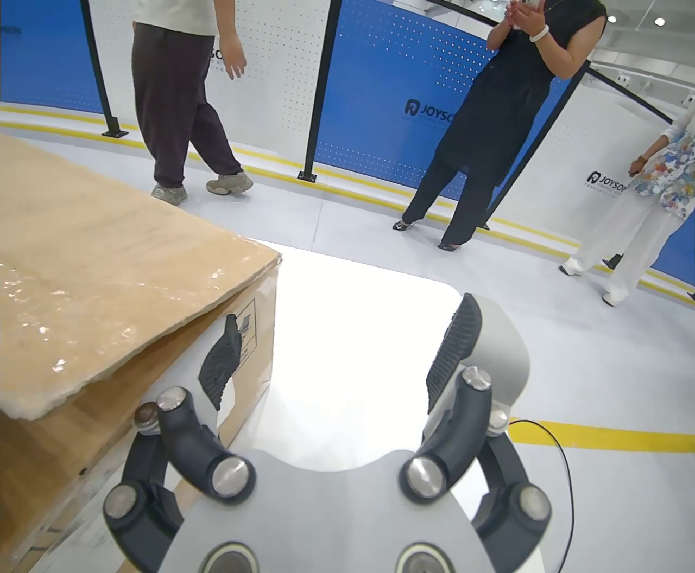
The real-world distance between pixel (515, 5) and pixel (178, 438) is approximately 143 cm.
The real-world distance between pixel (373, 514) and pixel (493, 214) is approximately 254 cm.
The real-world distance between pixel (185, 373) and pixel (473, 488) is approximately 28 cm.
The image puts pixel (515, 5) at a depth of 83 cm.
